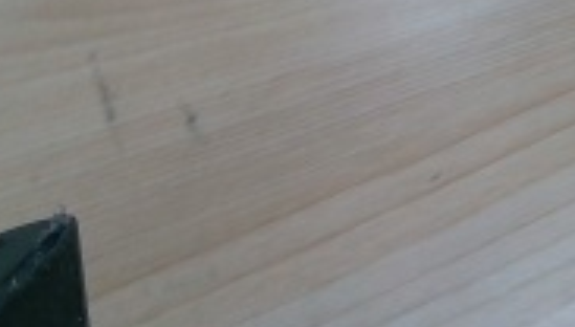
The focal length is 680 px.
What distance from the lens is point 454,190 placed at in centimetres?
17.7

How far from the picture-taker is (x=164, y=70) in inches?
8.25

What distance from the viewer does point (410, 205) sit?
17.5cm

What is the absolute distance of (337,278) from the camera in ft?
0.54

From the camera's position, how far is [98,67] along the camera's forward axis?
21.1 centimetres

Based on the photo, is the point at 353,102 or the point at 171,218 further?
the point at 353,102

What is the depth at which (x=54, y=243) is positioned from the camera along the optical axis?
0.284ft

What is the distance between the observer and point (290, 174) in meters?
0.18

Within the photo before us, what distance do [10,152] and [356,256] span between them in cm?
10.1

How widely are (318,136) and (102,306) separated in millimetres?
73

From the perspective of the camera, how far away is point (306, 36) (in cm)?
21.5

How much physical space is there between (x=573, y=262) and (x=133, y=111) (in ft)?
0.41

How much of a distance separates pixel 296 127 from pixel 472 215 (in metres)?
0.06

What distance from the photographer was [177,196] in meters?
0.18

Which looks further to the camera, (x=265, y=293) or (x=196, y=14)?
(x=196, y=14)

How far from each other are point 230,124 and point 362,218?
4.8 centimetres

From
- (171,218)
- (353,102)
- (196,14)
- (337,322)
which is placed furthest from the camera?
(196,14)

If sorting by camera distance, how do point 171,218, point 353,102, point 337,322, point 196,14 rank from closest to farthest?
point 337,322
point 171,218
point 353,102
point 196,14

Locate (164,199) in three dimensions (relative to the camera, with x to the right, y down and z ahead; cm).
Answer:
(-3.2, 1.0, 18.1)

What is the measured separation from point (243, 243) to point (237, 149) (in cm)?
3.0

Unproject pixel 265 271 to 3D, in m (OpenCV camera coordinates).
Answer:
(-0.005, 0.027, 0.166)

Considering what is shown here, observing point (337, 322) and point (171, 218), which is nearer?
point (337, 322)

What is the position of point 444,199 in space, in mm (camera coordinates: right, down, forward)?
(41, 10, 176)
